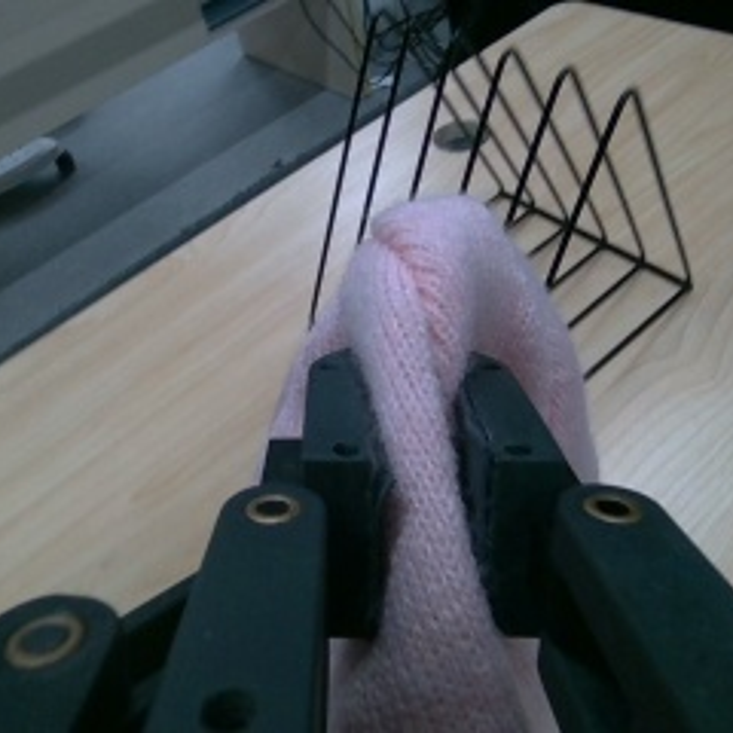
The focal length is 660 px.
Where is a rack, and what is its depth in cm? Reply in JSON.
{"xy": [566, 151], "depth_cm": 52.6}
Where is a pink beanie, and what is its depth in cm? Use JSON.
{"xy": [441, 297], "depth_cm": 10.5}
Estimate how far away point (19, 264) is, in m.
1.593
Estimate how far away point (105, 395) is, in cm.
45.4
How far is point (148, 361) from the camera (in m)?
0.467
